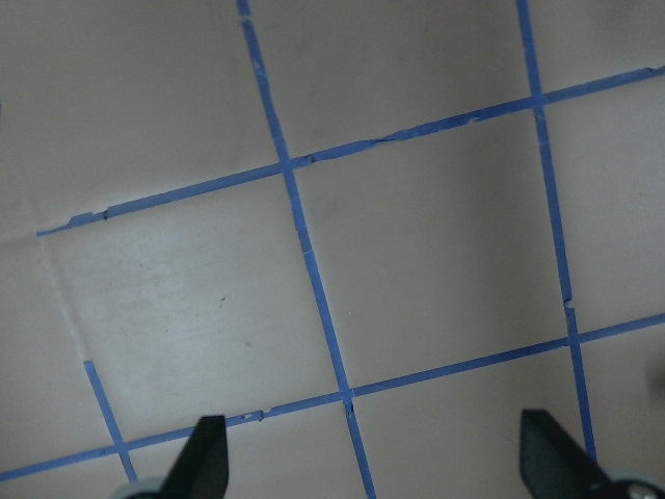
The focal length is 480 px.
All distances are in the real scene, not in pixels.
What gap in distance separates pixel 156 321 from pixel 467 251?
12.52 inches

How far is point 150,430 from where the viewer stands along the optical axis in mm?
513

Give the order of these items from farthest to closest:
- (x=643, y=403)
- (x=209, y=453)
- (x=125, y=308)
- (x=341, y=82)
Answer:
(x=643, y=403)
(x=125, y=308)
(x=341, y=82)
(x=209, y=453)

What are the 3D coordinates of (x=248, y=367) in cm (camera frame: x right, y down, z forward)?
(-8.8, 12.0, 49.9)

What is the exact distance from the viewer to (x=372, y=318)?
489mm

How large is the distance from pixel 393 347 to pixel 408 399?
6.2 centimetres

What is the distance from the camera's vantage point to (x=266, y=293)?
1.582 ft

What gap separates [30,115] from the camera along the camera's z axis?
0.442 metres

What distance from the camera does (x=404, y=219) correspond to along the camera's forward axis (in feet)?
1.533

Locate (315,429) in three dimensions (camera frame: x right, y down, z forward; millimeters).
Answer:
(-20, 191, 516)

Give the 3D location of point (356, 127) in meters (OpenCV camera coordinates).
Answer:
(0.021, -0.115, 0.447)

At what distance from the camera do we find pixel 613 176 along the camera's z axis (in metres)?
0.460

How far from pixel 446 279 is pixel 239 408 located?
0.253 meters

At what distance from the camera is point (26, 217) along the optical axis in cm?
46.3

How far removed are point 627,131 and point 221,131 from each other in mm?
378

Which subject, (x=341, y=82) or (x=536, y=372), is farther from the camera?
(x=536, y=372)

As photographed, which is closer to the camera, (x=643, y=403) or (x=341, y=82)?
(x=341, y=82)

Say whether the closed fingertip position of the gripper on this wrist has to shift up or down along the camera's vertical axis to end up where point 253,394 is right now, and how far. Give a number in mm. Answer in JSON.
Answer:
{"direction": "down", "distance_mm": 92}

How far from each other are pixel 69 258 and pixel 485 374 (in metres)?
0.436

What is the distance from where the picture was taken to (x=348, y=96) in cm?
44.1

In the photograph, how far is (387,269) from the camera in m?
0.478

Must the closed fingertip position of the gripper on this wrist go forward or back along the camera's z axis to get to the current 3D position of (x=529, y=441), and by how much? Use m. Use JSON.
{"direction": "back", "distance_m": 0.021}

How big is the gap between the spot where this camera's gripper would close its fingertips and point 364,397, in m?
0.362

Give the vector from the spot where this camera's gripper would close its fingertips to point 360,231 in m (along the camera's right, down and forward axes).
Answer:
(0.013, -0.077, 0.309)

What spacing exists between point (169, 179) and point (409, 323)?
0.274 meters

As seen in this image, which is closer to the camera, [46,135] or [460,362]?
[46,135]

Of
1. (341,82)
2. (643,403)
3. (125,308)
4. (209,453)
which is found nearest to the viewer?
(209,453)
